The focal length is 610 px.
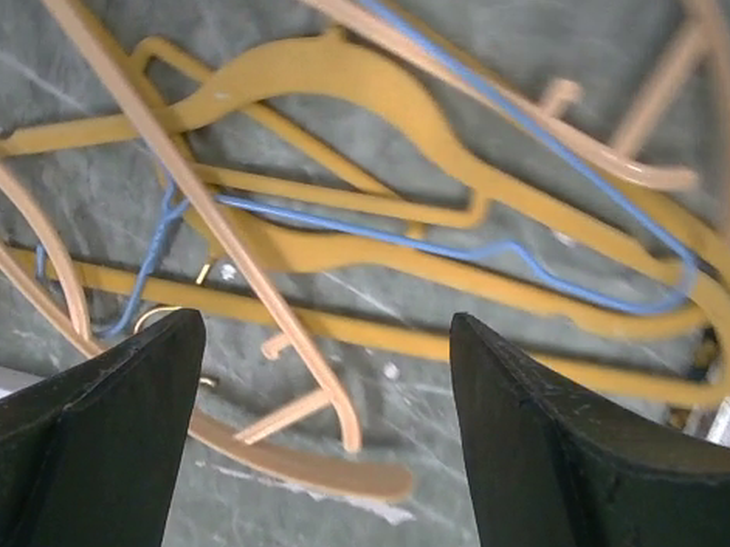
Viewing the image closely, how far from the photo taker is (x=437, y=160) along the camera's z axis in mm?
260

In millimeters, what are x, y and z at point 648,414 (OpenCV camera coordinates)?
(136, 68, 297)

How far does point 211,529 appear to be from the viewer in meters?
0.354

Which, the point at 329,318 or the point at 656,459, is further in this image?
the point at 329,318

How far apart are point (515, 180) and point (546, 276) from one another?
1.86 inches

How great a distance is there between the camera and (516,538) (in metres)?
0.100

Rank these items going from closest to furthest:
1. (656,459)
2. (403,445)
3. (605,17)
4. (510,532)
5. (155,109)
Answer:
1. (656,459)
2. (510,532)
3. (605,17)
4. (155,109)
5. (403,445)

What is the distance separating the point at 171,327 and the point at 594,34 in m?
0.208

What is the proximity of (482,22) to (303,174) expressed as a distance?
0.101 m

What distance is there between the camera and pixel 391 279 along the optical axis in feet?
0.953

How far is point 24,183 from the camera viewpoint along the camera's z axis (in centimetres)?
29.4

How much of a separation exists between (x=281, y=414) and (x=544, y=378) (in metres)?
0.207

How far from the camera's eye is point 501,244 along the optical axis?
27.8 centimetres

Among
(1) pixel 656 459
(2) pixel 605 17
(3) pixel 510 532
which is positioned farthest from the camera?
(2) pixel 605 17

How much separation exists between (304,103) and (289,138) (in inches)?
0.68

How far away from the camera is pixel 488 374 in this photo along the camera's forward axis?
0.396ft

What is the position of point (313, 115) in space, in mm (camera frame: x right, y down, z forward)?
(-23, -70, 268)

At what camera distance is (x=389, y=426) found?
0.318 m

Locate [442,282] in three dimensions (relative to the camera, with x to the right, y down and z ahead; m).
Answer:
(0.036, 0.004, 0.288)

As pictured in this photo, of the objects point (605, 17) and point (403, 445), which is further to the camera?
point (403, 445)

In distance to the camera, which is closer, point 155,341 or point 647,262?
point 155,341

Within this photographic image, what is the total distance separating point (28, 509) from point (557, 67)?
0.797ft

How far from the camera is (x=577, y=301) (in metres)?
0.283
